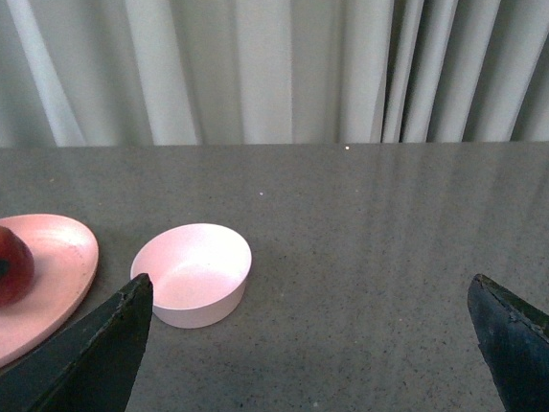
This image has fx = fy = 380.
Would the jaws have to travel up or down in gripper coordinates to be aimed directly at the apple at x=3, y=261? Down
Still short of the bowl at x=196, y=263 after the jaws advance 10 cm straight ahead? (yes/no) Yes
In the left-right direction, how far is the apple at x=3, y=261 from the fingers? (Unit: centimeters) 28.2 cm to the left
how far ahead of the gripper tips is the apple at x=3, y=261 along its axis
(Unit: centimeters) 21.6 cm
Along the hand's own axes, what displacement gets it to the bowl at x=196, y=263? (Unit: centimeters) 10.6 cm to the left, 22.2 cm down, 27.5 cm forward
